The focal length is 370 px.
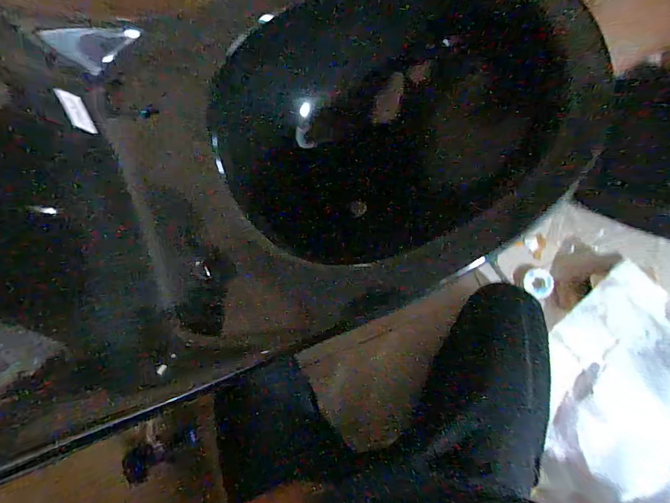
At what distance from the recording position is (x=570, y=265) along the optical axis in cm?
67.7

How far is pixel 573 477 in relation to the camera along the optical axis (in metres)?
0.703

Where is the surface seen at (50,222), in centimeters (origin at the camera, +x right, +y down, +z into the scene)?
(-23.8, -2.4, 31.3)

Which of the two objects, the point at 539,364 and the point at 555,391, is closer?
the point at 539,364

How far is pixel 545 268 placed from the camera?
2.220 feet

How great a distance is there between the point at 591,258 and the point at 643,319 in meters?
0.146

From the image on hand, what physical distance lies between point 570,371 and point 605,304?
14.2 centimetres

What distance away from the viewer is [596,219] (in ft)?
2.165

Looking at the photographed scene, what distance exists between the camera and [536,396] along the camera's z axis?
0.535 meters

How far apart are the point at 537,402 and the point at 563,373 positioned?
232 mm

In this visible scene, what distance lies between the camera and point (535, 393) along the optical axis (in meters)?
0.537

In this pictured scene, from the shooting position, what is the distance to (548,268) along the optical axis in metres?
0.677

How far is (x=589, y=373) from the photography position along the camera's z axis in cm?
64.5

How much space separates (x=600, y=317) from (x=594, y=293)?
0.176ft

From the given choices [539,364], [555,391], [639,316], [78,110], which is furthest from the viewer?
[555,391]

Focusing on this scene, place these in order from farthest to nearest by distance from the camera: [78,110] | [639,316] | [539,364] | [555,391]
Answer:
[555,391] > [639,316] > [539,364] > [78,110]

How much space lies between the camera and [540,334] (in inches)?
22.73

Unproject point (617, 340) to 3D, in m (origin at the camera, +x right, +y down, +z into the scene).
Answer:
(0.521, 0.163, 0.691)

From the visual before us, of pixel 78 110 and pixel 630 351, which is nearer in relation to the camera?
pixel 78 110

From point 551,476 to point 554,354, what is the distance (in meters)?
0.246

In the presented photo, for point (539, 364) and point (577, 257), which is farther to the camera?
point (577, 257)

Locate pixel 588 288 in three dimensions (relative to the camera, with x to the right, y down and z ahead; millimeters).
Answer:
(448, 65, 661)

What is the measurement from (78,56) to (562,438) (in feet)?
2.995
